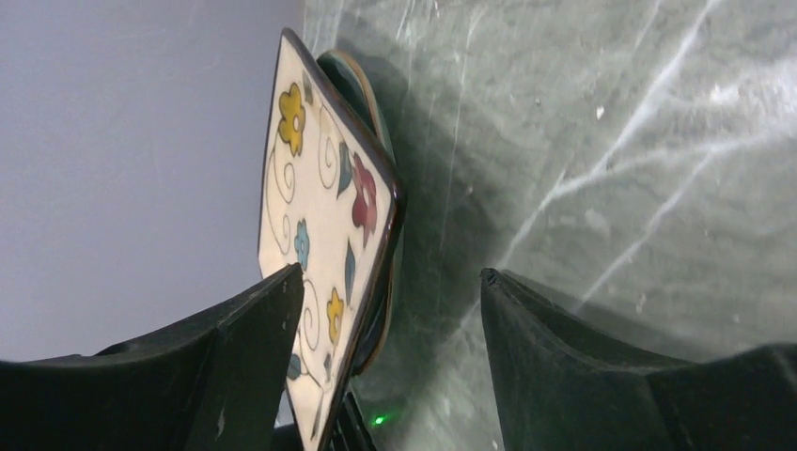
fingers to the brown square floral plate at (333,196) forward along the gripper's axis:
3 inches
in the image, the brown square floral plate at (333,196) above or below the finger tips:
above
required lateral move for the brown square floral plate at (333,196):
left
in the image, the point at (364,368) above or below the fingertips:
below
